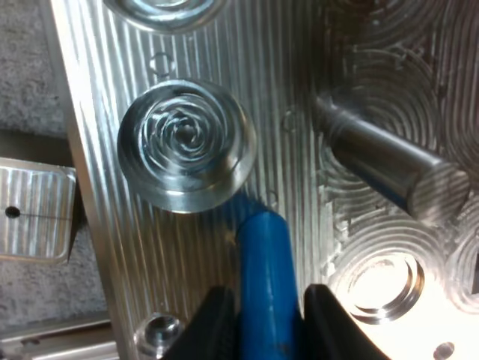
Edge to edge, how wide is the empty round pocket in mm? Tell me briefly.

The empty round pocket is approximately 41 mm in width.

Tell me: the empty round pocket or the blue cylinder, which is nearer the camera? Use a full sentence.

Looking at the empty round pocket and the blue cylinder, the camera sits closer to the blue cylinder.

